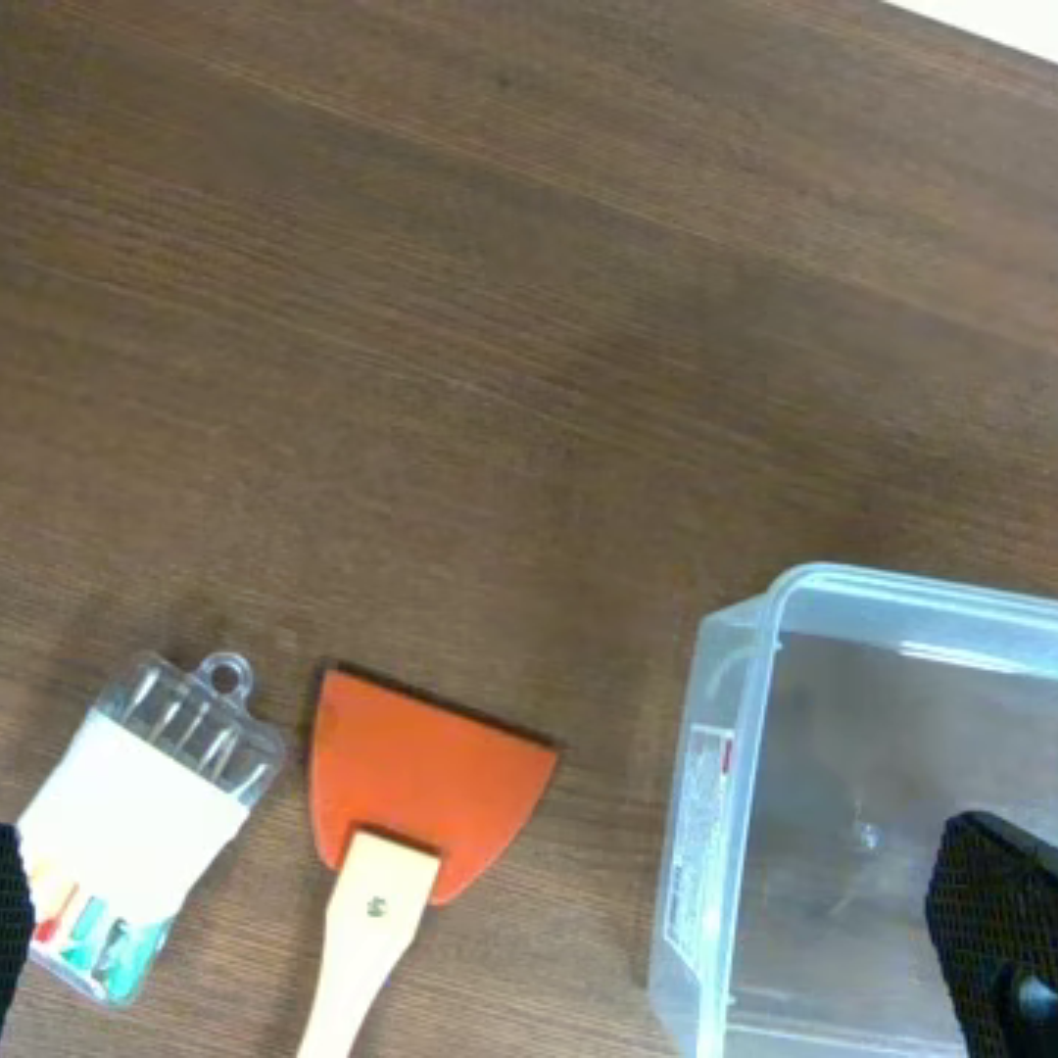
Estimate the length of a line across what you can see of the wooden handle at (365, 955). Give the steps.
Actual size ≈ 2.7 cm
Edge pixels: (324, 940), (393, 966)
Size in pixels = sqrt((393 - 324)^2 + (966 - 940)^2) = 74 px
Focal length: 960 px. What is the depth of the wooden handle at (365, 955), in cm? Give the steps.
Depth = focal length * actual size / size in pixels = 960 * 2.7 / 74 = 35.0 cm
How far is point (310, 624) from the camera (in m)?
0.382
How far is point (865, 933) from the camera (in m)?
0.391
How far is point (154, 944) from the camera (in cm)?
34.0
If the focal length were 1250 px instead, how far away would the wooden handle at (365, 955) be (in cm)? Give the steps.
Depth = focal length * actual size / size in pixels = 1250 * 2.7 / 74 = 45.6 cm
